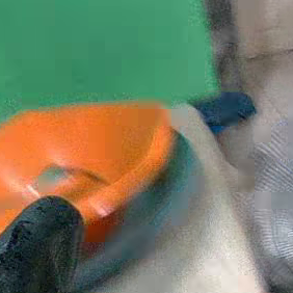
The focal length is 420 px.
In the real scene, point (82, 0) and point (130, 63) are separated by 77 mm, point to point.
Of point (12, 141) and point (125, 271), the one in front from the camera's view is point (125, 271).
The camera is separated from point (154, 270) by 243 mm.
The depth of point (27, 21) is 441 mm.
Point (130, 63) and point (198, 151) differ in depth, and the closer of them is point (198, 151).
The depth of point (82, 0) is 433 mm.
